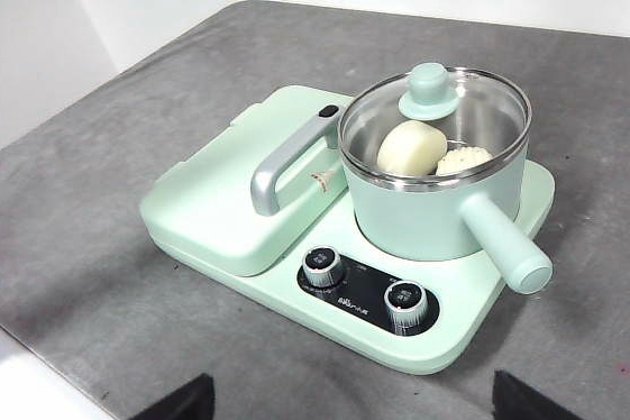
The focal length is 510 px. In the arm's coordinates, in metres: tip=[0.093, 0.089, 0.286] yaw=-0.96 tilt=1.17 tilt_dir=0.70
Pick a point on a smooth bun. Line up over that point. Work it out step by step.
Smooth bun: at (412, 146)
Going straight down, the gripper lands: below the picture
Offset right in the picture ≈ 0.024 m
Offset up in the picture ≈ 0.317 m
Picture right, in the arm's axes = (cos(yaw), sin(yaw)) = (cos(-0.96), sin(-0.96)) = (0.574, -0.819)
Picture up, in the arm's axes = (-sin(yaw), cos(yaw)) = (0.819, 0.574)
Move = offset right * picture right + offset up * picture up = 0.024 * (0.574, -0.819) + 0.317 * (0.819, 0.574) = (0.273, 0.162) m
New position = tip + move = (0.093, 0.089) + (0.273, 0.162) = (0.366, 0.251) m
Distance to move = sqrt(0.273^2 + 0.162^2) = 0.317 m
Already lined up (within 0.02 m)? 0.317 >= 0.02, so no
